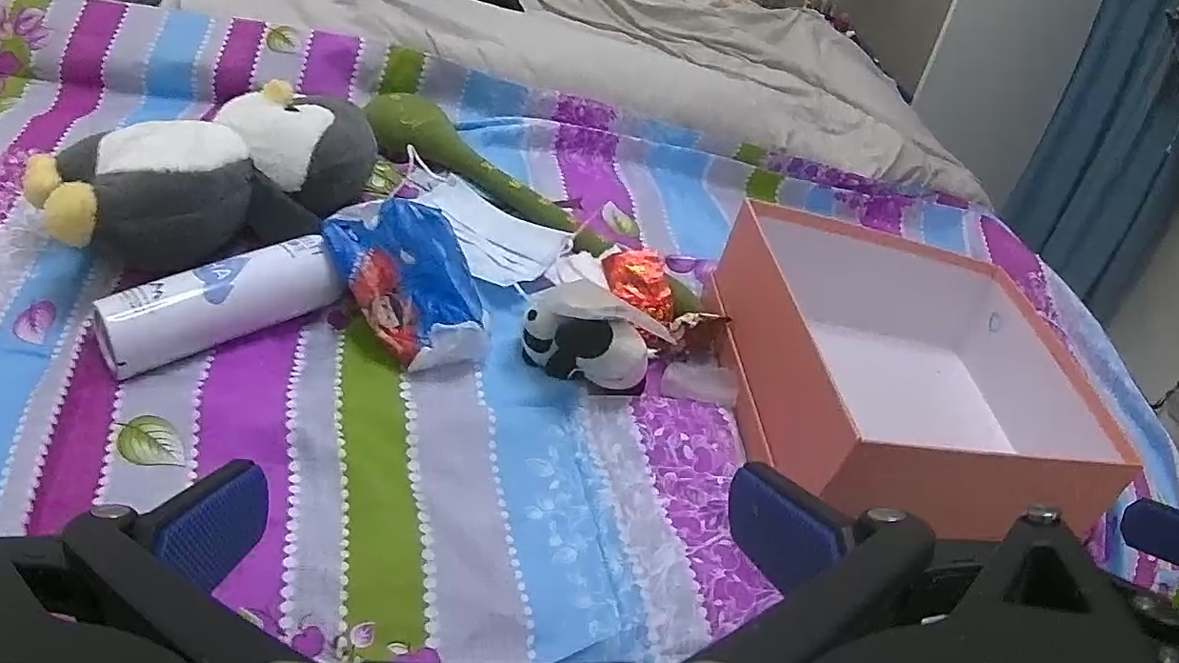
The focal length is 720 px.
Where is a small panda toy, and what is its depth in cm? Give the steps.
Location: (599, 351)
Edge pixels: (522, 339), (649, 361)
Apparent size = √((649 - 522)² + (361 - 339)²) = 129 px
True size ≈ 10.0 cm
Depth = focal length × true size / apparent size = 720 × 10.0 / 129 = 55.8 cm
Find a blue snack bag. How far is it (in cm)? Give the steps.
Location: (398, 257)
Edge pixels: (373, 203), (445, 362)
Apparent size = √((445 - 373)² + (362 - 203)²) = 175 px
True size ≈ 14.1 cm
Depth = focal length × true size / apparent size = 720 × 14.1 / 175 = 58.0 cm
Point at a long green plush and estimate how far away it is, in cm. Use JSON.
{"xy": [404, 119], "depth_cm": 78.6}
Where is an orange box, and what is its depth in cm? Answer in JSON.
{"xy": [901, 377], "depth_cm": 65.1}
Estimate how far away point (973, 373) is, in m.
0.670
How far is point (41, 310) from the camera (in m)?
0.497
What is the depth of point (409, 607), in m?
0.385
